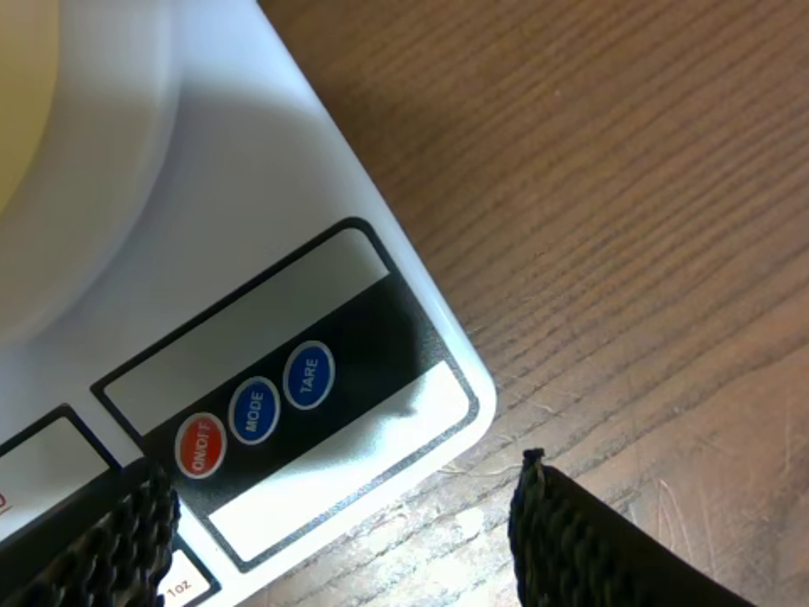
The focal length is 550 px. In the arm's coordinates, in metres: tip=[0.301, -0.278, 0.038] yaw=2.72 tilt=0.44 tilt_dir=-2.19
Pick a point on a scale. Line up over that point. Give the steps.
Scale: at (189, 319)
Spot straight below the gripper: (334, 450)
Offset right in the picture ≈ -0.031 m
Offset up in the picture ≈ 0.030 m
Picture right, in the arm's axes = (cos(yaw), sin(yaw)) = (cos(2.72), sin(2.72)) = (-0.912, 0.409)
Picture up, in the arm's axes = (-sin(yaw), cos(yaw)) = (-0.409, -0.912)
Move = offset right × picture right + offset up × picture up = -0.031 × (-0.912, 0.409) + 0.030 × (-0.409, -0.912) = (0.016, -0.040) m
Target = tip + move = (0.301, -0.278) + (0.016, -0.040) = (0.317, -0.318) m
Distance to move = √(0.016² + (-0.040)²) = 0.043 m
Lined up to begin with (within 0.02 m)? 0.043 ≥ 0.02, so no
